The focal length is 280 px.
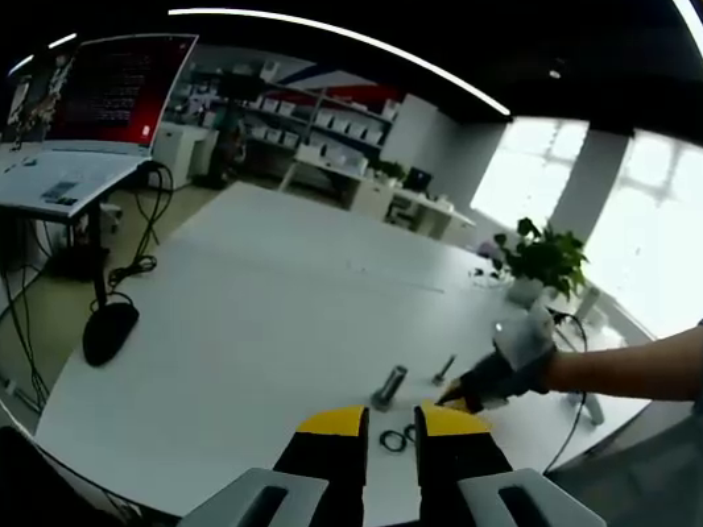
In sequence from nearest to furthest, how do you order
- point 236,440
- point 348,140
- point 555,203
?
point 236,440, point 555,203, point 348,140

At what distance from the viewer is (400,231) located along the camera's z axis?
1.306 meters

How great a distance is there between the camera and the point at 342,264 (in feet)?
2.385

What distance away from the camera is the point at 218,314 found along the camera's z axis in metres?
0.398

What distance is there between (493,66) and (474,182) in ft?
7.127

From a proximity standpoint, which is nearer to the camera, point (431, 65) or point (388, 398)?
point (388, 398)

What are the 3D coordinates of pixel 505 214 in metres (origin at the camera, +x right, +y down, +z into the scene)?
(2.198, -0.753, 3.552)

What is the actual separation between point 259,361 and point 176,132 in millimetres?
3634

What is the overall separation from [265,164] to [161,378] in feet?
19.116

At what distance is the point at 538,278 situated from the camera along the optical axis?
86.1cm

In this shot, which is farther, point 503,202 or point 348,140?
point 348,140

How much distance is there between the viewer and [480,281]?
1037 mm

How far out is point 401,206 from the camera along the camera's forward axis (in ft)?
14.496

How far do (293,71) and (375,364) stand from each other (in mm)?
6418

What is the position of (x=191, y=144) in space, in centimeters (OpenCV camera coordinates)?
(-223.7, -164.9, 314.0)

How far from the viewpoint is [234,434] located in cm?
23.7

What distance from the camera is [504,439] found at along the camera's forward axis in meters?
0.319

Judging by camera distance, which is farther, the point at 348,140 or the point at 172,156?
the point at 348,140

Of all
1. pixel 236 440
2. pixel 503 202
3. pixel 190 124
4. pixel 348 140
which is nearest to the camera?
pixel 236 440

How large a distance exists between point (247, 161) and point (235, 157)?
1107 millimetres

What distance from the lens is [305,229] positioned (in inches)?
34.16

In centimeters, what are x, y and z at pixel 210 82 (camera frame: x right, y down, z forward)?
(-280.1, -344.8, 399.2)

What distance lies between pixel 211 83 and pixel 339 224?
517.8cm
